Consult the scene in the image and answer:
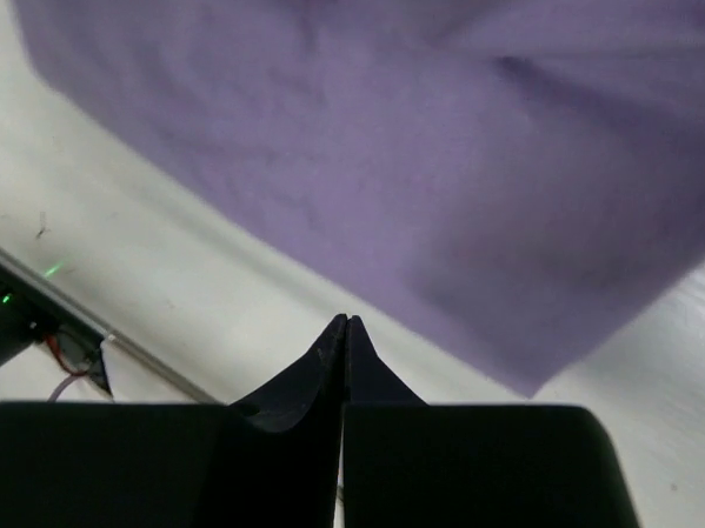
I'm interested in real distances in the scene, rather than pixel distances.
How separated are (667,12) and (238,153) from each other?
162 mm

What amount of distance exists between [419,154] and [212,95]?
0.092 metres

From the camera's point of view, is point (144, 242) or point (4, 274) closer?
point (144, 242)

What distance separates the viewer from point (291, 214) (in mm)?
215

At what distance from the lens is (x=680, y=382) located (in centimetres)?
17.3

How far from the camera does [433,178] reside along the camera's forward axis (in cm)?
16.9

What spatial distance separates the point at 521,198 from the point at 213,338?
9.28 inches

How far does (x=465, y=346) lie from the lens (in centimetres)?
20.8

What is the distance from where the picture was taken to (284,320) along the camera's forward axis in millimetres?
270

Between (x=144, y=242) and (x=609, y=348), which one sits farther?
(x=144, y=242)

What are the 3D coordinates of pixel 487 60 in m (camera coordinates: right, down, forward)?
(0.041, -0.062, 0.139)

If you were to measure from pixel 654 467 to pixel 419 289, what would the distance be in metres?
0.133

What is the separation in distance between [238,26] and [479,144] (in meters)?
0.099

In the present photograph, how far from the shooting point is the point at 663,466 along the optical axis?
198 millimetres

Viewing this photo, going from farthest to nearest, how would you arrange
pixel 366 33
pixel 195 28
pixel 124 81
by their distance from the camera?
pixel 124 81 → pixel 195 28 → pixel 366 33

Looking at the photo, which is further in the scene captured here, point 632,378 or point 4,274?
point 4,274

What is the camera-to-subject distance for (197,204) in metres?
0.249

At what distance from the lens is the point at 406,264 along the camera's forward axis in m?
0.197

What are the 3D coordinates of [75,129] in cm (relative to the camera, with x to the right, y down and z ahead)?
(-15.7, -7.6, 26.4)

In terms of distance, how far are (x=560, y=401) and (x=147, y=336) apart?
304mm

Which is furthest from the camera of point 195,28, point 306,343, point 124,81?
point 306,343

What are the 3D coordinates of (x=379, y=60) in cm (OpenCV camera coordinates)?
(0.9, -6.9, 15.6)

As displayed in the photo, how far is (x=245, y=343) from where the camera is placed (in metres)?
0.304
